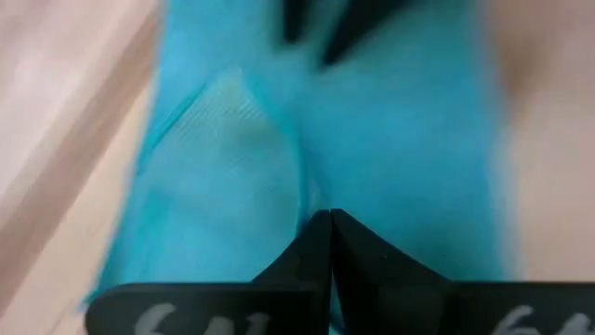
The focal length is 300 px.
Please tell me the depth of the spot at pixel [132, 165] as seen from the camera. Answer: That's 6.1 in.
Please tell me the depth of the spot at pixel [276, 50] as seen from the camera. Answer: That's 5.8 in.
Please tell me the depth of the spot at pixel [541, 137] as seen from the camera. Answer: That's 4.8 in.
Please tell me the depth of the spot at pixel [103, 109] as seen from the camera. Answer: That's 6.6 in.
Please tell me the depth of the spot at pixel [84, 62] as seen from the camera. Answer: That's 7.0 in.
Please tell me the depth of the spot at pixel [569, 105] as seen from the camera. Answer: That's 4.8 in.
